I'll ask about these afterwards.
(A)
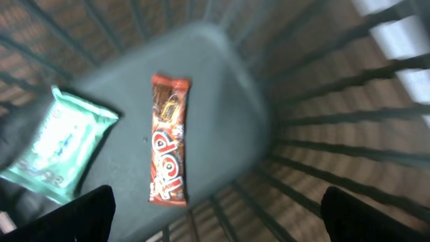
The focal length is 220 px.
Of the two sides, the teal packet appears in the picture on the left.
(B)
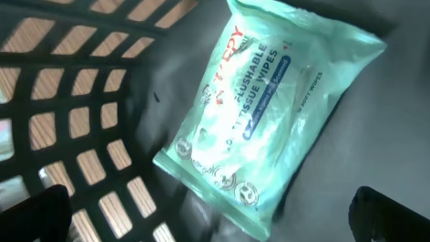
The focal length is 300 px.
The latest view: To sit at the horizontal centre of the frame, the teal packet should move left.
